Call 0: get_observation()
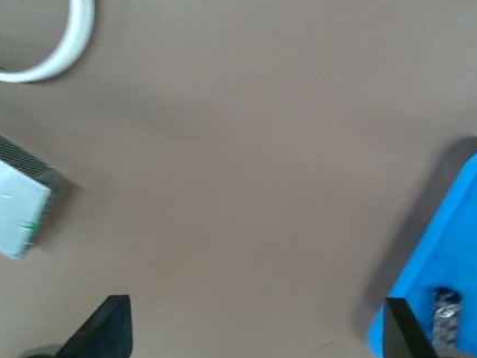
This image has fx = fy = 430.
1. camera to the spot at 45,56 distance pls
447 millimetres
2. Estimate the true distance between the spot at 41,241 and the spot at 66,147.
122 millimetres
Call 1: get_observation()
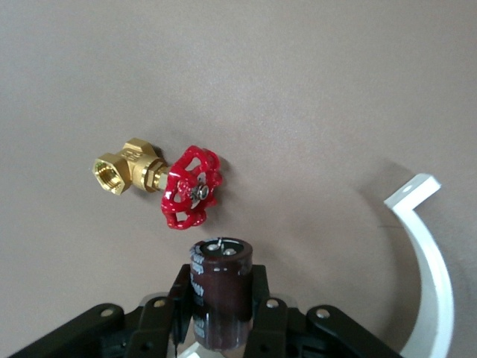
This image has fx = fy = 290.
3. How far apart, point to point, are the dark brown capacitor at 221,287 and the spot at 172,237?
93 millimetres
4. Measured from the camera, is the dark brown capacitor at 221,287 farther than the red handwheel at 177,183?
No
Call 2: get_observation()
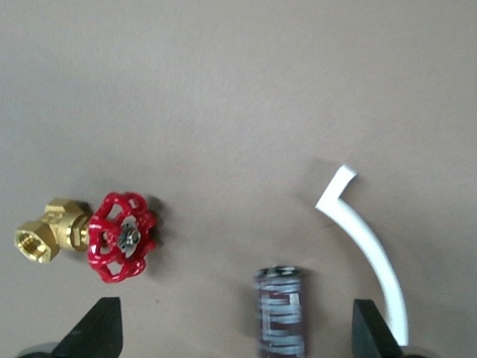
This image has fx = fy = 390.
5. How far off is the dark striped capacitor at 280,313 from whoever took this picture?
208 millimetres
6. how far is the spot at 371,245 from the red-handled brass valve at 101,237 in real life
140 millimetres
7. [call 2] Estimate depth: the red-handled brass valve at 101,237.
211 millimetres
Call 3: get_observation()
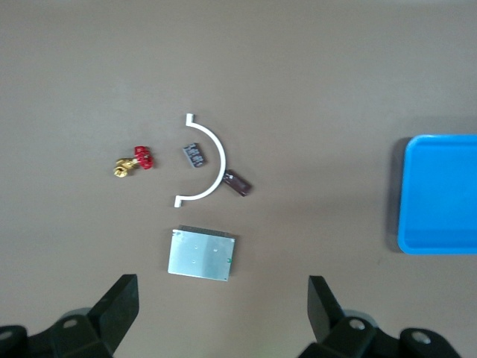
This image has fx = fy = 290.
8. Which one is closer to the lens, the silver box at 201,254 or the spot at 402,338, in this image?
The spot at 402,338
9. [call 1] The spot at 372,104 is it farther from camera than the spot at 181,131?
No
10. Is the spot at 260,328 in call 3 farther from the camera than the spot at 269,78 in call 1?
Yes
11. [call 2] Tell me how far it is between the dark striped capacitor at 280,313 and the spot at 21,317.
186 millimetres
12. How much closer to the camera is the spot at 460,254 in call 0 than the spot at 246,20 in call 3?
158 millimetres
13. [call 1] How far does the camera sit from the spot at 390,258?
173 millimetres
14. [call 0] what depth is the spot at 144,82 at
435 millimetres
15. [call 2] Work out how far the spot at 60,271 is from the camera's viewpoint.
269 millimetres
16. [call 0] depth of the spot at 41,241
521 millimetres
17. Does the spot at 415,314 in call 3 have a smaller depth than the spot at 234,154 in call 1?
No
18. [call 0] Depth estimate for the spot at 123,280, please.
518 millimetres
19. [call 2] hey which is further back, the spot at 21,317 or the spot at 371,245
The spot at 21,317
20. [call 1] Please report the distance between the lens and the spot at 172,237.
208 millimetres
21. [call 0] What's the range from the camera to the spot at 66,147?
476 millimetres
